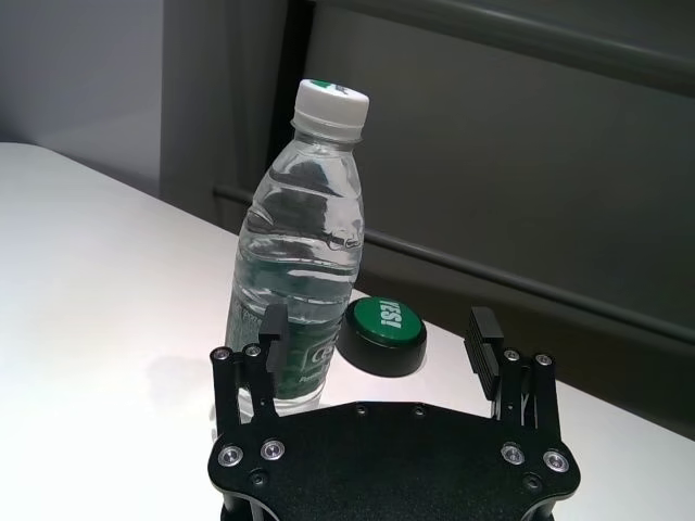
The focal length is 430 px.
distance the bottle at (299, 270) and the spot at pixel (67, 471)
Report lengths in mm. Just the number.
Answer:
187
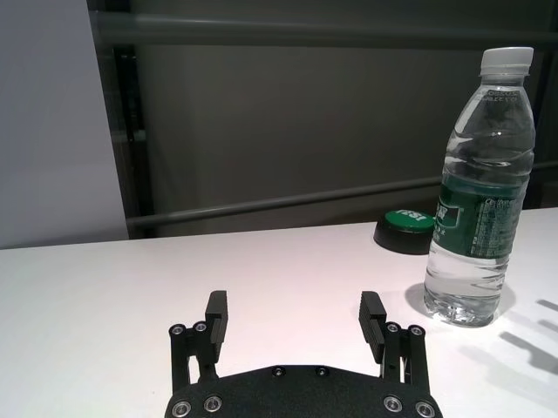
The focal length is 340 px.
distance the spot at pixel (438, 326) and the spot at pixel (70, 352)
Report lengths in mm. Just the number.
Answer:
317
